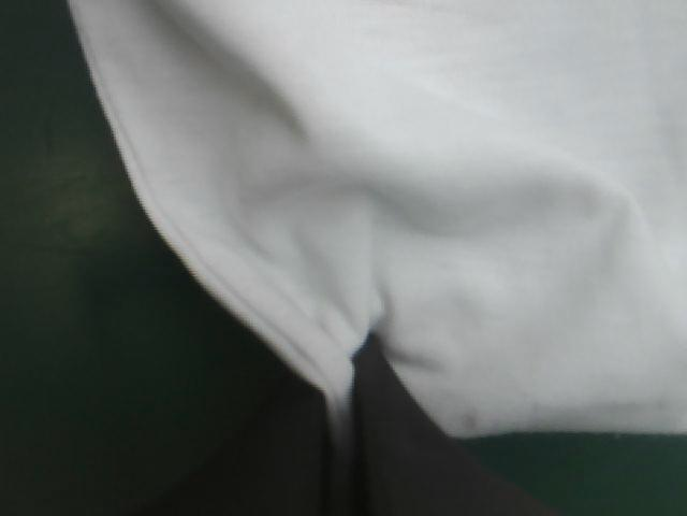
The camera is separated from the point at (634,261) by 0.113 meters.
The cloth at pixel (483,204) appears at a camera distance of 0.106 meters.
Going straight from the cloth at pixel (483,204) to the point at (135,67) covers 0.071 meters.
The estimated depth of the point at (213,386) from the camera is 0.116 meters.
